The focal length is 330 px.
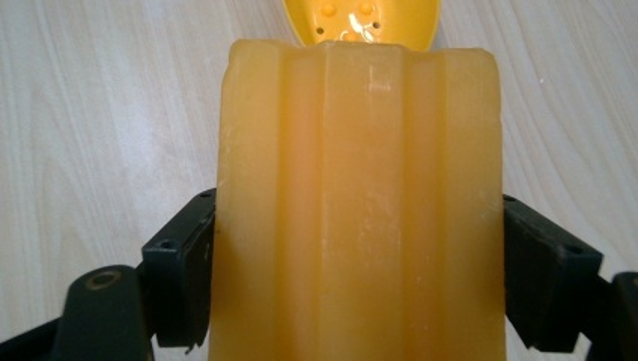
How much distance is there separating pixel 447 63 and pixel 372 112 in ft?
0.072

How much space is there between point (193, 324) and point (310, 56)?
0.064 metres

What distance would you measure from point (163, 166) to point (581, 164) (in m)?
0.257

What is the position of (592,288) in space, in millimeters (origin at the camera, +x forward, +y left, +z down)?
(62, -52, 21)

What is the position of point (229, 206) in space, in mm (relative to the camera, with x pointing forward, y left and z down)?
(74, 20, 6)

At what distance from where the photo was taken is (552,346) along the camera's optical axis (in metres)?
0.067

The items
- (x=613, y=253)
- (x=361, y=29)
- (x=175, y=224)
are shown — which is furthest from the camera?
(x=613, y=253)

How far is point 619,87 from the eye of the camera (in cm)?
21.5

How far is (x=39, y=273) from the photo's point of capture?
17.5 centimetres

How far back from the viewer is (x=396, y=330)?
0.231 feet

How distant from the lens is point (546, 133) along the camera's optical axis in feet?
0.680

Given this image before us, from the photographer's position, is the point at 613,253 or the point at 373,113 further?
the point at 613,253

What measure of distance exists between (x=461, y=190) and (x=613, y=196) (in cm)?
20.1

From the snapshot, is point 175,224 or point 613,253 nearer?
point 175,224

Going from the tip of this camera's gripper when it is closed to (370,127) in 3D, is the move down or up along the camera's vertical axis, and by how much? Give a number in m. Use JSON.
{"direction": "up", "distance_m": 0.018}

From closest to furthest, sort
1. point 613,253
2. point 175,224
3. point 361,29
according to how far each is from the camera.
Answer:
point 175,224, point 361,29, point 613,253

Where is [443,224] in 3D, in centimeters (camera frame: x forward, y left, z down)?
(7.3, -2.8, 1.0)

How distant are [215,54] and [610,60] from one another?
0.849 ft

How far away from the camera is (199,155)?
0.624ft

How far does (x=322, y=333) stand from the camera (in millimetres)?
69

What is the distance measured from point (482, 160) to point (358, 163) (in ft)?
0.095

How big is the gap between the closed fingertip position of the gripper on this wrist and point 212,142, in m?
0.110

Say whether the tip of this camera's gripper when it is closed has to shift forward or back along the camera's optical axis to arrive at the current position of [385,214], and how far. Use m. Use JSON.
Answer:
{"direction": "back", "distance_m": 0.041}

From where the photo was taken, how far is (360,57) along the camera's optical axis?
74 millimetres

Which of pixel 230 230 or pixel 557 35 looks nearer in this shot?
pixel 230 230

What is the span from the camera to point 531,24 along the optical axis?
0.715ft

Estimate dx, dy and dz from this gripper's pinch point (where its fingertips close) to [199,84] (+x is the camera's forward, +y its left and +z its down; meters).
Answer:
(0.084, 0.081, -0.064)
